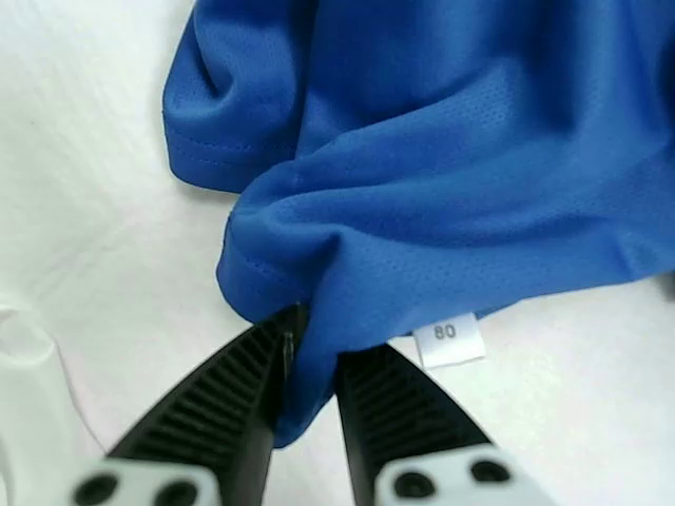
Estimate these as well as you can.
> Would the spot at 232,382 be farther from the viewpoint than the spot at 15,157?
No
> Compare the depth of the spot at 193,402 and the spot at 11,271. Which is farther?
spot at 11,271
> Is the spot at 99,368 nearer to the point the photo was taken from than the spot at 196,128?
No
